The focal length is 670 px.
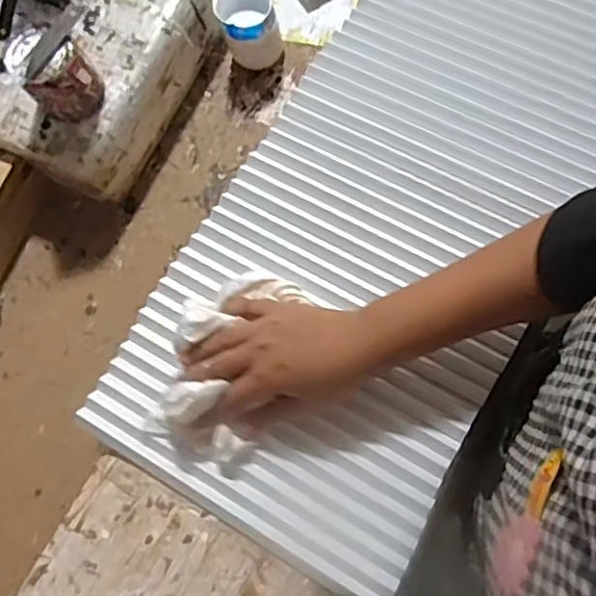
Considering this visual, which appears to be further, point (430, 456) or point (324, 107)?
point (324, 107)

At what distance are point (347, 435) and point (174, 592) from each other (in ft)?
0.56

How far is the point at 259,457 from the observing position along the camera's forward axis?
54.2 cm

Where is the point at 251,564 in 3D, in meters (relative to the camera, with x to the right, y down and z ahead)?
(-0.031, 0.199, 0.527)

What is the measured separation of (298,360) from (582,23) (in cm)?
41.2

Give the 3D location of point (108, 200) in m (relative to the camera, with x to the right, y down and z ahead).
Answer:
(-0.194, -0.104, 0.726)

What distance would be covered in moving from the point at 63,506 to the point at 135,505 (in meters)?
0.14

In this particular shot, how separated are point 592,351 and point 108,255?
20.82 inches

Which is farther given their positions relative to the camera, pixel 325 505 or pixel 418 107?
pixel 418 107

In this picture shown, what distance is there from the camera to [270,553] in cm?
52.8

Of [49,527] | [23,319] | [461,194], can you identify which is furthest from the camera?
[23,319]

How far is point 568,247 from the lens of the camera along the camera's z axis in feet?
1.35

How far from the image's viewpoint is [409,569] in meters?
0.48

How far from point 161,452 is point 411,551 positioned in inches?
8.28

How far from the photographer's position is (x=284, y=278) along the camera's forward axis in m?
0.58

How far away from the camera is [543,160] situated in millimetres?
557

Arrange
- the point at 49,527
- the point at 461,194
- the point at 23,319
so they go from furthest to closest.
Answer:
the point at 23,319 → the point at 49,527 → the point at 461,194

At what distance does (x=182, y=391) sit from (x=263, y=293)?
10.0 centimetres

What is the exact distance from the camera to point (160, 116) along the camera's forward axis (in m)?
0.71

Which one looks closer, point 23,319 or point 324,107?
point 324,107

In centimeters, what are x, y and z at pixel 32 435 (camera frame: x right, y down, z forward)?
(-24.8, 12.9, 68.8)

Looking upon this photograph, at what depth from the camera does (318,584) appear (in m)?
0.51

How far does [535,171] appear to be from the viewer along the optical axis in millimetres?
556
